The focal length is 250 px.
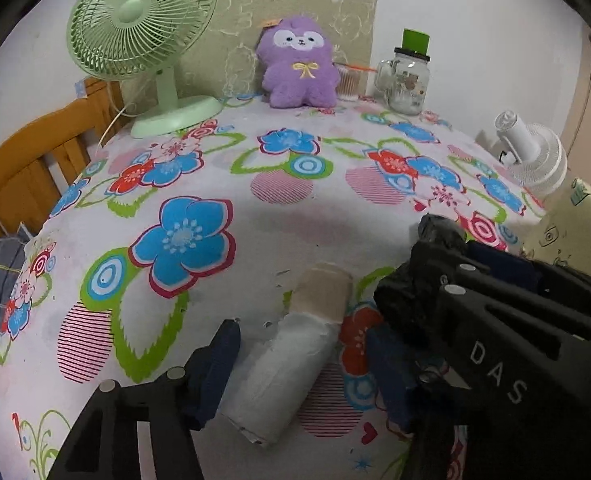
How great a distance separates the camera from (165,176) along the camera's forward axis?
0.23 m

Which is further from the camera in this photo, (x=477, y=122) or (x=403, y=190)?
(x=477, y=122)

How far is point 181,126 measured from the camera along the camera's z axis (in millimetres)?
333

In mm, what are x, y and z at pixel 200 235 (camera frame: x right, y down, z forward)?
(-68, -4, 170)

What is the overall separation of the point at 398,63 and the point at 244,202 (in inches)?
16.65

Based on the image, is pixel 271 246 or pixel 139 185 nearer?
pixel 271 246

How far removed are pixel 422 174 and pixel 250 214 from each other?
0.627 feet

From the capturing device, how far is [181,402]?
59 millimetres

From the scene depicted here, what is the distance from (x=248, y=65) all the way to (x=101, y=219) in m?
0.43

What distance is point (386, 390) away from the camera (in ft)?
0.25

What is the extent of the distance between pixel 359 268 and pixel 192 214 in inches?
5.23

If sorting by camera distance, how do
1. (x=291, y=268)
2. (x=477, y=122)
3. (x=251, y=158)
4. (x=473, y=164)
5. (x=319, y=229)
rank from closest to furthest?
(x=291, y=268), (x=319, y=229), (x=251, y=158), (x=473, y=164), (x=477, y=122)

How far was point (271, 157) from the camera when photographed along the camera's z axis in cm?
25.1

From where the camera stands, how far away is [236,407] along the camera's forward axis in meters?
0.08

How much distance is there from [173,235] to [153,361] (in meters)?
0.10

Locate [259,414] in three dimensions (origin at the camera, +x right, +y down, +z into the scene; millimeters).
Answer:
(-14, 66, 77)

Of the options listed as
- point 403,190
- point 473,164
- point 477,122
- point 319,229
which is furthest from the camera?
point 477,122

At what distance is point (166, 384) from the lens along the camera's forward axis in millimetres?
64

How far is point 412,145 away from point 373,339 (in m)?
0.30

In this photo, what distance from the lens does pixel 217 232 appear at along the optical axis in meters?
0.17

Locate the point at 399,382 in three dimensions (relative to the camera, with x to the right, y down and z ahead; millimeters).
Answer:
(34, 46, 66)

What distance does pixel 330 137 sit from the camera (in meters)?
0.29

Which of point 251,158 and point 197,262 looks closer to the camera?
point 197,262
